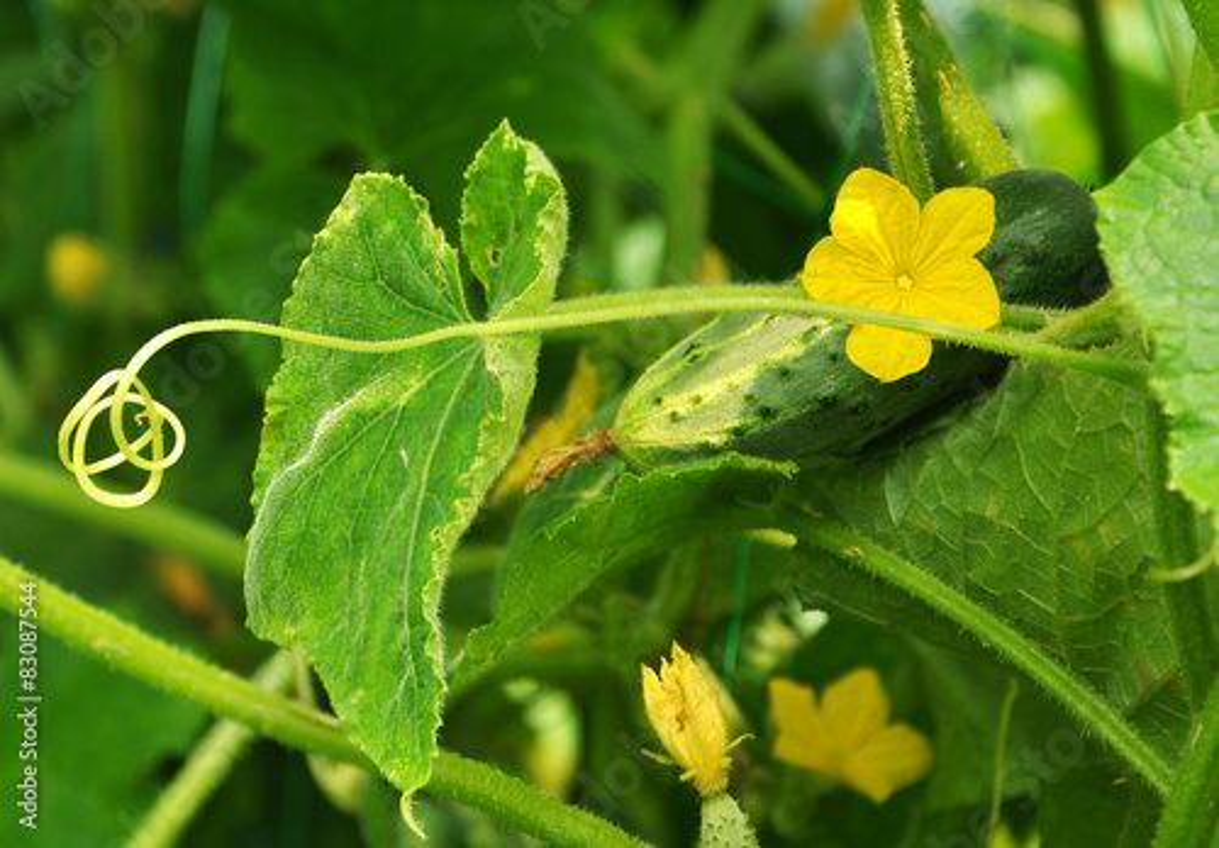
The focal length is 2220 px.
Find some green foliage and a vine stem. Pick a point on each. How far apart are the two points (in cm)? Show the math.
Green foliage: pixel (393, 437), depth ~ 42.9 cm
Vine stem: pixel (542, 322), depth ~ 41.6 cm
Offset in the image plane ~ 3.6 cm
Depth offset = 42.9 - 41.6 = 1.3 cm
Straight-line distance = sqrt(offset in the image plane**2 + depth offset**2) = sqrt(3.6**2 + 1.3**2) = 3.8 cm
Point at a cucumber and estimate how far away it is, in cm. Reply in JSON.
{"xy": [813, 366], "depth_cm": 44.4}
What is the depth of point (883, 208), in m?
0.42
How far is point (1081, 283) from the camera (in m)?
0.46
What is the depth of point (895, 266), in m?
0.42
